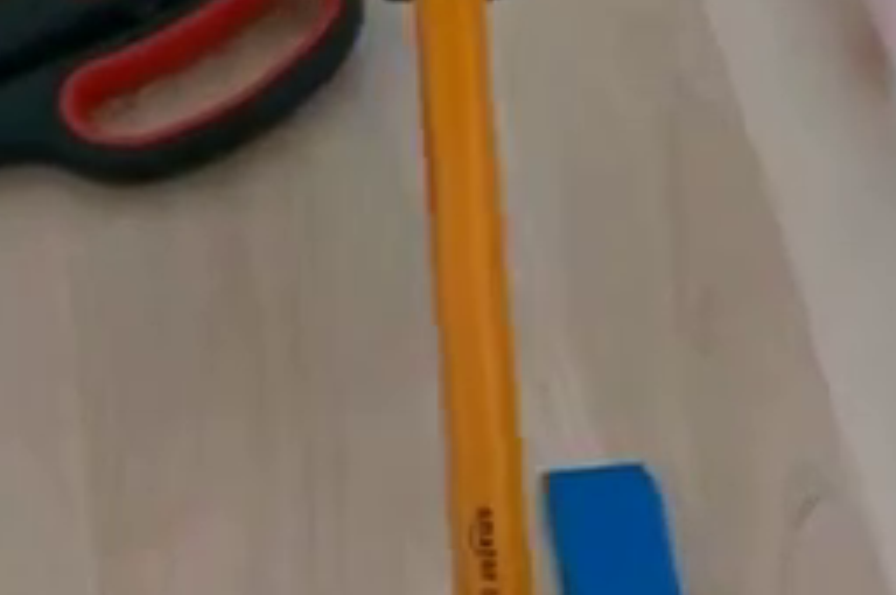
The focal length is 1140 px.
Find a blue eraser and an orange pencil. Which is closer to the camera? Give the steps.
Blue eraser: pixel (610, 554), depth ~ 20.2 cm
Orange pencil: pixel (495, 586), depth ~ 10.2 cm
Compare the depths: 10.2 < 20.2
Answer: orange pencil
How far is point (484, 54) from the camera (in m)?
0.115
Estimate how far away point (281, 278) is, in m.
0.220
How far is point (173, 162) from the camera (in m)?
0.220
